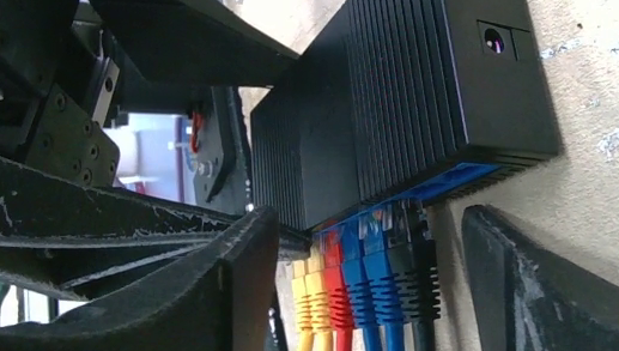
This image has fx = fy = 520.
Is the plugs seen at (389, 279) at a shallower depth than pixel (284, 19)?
yep
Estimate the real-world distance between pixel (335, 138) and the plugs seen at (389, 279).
4.7 cm
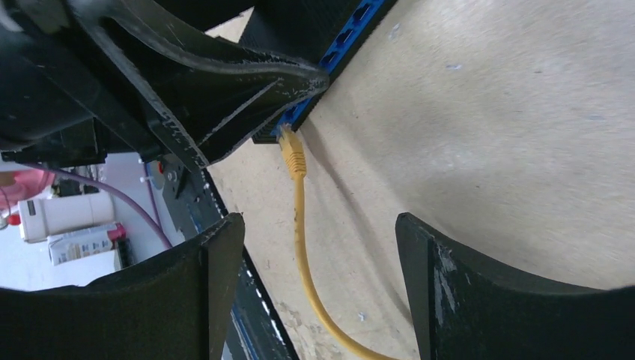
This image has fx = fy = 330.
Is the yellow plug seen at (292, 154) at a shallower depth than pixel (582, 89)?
nope
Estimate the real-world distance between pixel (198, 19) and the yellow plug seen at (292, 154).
9.2 cm
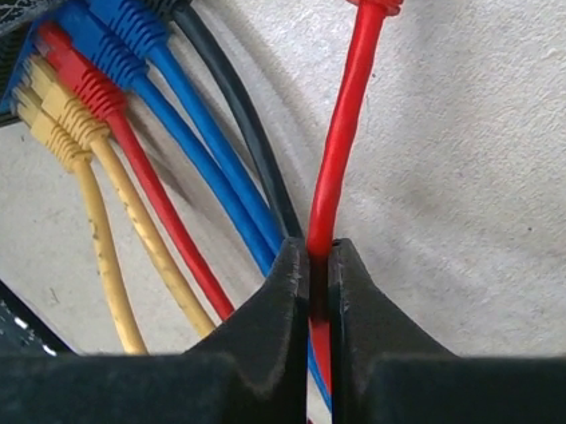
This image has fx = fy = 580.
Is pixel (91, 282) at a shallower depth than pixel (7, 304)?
yep
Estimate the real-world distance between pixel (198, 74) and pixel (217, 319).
9.1 cm
